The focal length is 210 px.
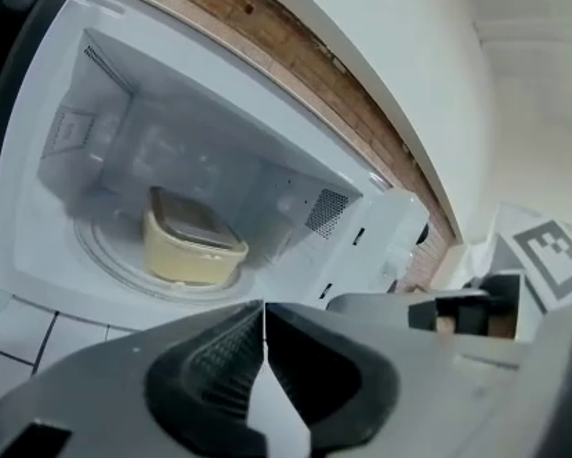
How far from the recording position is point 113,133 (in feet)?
0.82

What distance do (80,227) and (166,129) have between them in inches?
9.37

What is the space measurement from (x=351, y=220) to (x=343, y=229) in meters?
0.01

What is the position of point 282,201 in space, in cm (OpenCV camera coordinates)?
(-0.5, -4.5, 33.7)

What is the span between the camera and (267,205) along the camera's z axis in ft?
1.20

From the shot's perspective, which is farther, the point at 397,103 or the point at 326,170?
the point at 397,103

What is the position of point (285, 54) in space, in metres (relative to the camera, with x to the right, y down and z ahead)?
(0.013, -0.533, 0.515)

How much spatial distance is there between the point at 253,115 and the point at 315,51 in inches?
26.66

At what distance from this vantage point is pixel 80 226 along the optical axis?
16.1 cm

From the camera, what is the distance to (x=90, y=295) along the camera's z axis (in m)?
0.12

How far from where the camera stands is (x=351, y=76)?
26.20 inches

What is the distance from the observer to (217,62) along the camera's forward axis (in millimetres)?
102

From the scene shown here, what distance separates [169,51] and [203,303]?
0.708 ft

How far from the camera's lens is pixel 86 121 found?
0.569ft

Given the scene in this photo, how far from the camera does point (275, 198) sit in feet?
1.16

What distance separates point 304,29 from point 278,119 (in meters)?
0.67

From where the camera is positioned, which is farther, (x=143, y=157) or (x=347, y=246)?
(x=143, y=157)

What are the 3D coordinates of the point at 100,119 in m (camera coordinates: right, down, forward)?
(-0.268, -0.154, 0.205)

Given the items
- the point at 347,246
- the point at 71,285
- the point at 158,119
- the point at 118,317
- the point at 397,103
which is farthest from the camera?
the point at 397,103

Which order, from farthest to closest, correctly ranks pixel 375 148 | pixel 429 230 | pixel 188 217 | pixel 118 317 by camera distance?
pixel 429 230
pixel 375 148
pixel 188 217
pixel 118 317

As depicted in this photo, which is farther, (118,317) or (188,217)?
(188,217)

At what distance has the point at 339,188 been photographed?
0.26 metres

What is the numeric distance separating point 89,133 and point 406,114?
986 mm
